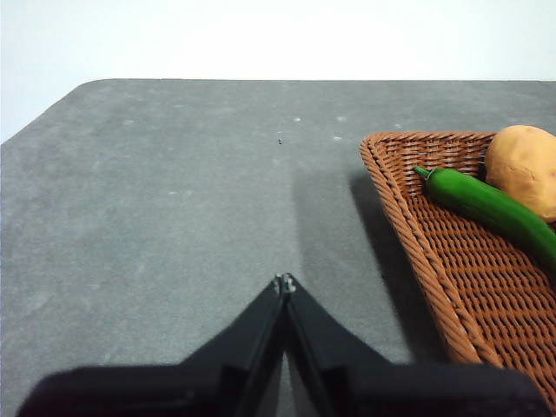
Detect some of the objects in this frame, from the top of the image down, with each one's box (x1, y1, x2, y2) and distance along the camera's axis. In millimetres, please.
brown wicker basket: [360, 131, 556, 413], 266 mm
green cucumber: [414, 166, 556, 280], 336 mm

